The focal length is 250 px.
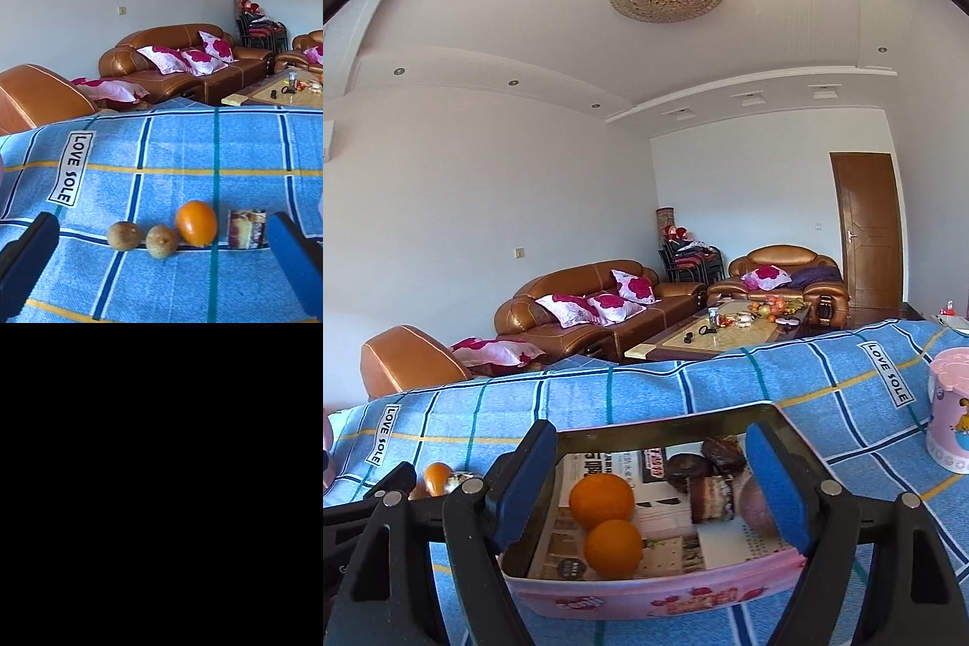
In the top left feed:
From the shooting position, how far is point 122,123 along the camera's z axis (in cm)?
29.7

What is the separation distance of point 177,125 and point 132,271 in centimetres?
16.6

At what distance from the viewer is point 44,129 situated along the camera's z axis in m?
0.317

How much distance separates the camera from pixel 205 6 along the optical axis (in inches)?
121.98

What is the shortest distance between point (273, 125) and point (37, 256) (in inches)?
10.25

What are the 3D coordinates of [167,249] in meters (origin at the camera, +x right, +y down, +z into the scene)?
(0.005, 0.069, 0.187)

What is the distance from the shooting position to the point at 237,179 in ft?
0.798

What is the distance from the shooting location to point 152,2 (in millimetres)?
2490

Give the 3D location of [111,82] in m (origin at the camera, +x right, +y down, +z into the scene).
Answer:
(-0.280, -0.446, 1.342)

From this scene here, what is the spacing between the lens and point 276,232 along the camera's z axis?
0.098 m

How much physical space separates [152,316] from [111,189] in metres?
0.136

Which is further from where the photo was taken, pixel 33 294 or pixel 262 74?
pixel 262 74

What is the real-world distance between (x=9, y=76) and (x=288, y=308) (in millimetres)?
1219

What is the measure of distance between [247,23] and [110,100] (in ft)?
10.176

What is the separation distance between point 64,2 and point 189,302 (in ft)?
7.995

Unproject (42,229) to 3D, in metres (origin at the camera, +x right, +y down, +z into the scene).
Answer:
(-0.049, 0.029, 0.092)

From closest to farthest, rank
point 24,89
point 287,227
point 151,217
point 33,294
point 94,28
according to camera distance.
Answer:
point 287,227, point 33,294, point 151,217, point 24,89, point 94,28

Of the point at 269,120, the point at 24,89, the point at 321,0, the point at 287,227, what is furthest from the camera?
the point at 321,0

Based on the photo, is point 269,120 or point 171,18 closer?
point 269,120

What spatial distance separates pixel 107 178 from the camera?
258 mm

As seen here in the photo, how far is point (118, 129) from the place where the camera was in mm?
290

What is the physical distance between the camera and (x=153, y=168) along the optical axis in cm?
26.0

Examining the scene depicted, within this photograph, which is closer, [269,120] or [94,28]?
[269,120]
